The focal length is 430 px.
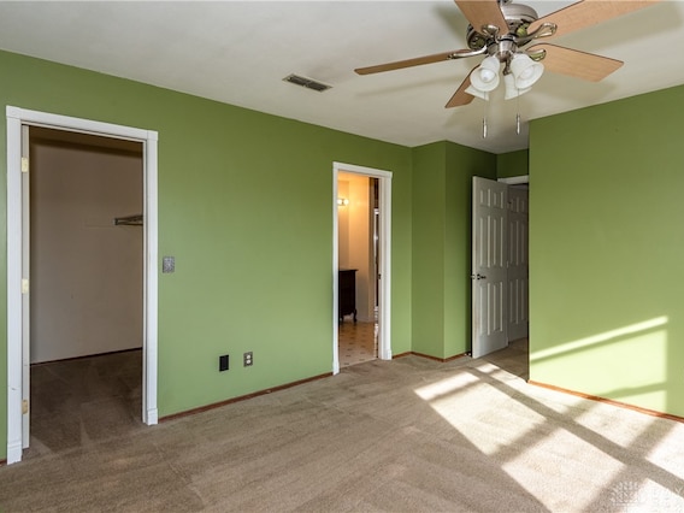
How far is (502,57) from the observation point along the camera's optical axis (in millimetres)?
1804

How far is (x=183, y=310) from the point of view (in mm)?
3263

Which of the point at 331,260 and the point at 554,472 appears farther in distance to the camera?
the point at 331,260

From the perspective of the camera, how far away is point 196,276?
3.32 metres

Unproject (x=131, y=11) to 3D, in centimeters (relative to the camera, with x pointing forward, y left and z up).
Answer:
(215, 102, 120)

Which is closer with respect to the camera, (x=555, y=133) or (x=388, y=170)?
(x=555, y=133)

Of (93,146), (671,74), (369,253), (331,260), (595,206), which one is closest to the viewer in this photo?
(671,74)

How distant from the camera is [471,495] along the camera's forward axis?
7.07 ft

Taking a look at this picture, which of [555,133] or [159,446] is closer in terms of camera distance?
[159,446]

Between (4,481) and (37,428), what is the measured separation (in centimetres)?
72

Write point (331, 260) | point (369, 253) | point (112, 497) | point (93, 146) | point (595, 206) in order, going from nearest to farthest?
point (112, 497) → point (595, 206) → point (331, 260) → point (93, 146) → point (369, 253)

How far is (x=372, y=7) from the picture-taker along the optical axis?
6.73 feet

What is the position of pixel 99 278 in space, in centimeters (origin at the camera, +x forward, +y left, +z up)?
(516, 284, -26)

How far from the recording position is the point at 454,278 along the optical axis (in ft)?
15.4

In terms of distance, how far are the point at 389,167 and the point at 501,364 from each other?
7.91 feet

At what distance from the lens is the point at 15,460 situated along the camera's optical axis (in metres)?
2.60

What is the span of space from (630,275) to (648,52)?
1.61m

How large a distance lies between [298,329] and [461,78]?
2.47 metres

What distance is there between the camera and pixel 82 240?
506cm

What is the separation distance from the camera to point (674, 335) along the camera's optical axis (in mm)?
3023

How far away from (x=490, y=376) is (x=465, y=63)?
282 centimetres

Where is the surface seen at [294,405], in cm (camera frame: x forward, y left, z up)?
(344, 37, -118)

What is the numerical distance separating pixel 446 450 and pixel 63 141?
5.01 metres
